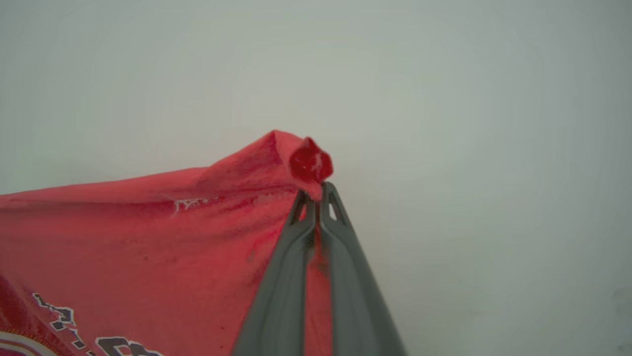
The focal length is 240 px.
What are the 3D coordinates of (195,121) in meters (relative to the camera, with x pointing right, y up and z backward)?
(-0.132, 0.059, -0.266)

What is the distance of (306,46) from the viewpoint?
227 mm

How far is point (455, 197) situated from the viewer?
0.254 meters

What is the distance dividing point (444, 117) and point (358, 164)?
0.307 feet

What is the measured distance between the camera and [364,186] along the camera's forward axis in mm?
265

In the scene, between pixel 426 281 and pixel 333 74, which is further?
pixel 426 281

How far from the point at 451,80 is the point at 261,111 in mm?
185

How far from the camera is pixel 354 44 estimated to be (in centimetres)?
22.1

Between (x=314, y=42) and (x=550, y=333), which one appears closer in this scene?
(x=314, y=42)

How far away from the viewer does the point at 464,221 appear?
0.262 meters

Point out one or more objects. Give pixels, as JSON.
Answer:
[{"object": "shirt", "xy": [123, 238]}]

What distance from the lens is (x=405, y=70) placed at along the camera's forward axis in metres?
0.221

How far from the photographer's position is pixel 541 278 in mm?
272

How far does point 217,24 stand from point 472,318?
1.501 feet

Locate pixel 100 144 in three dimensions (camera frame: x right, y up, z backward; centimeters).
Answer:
(-27.2, 3.8, -29.7)

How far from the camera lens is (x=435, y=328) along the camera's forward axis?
1.057ft

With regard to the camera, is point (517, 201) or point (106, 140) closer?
point (517, 201)

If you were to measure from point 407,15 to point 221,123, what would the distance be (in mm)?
208
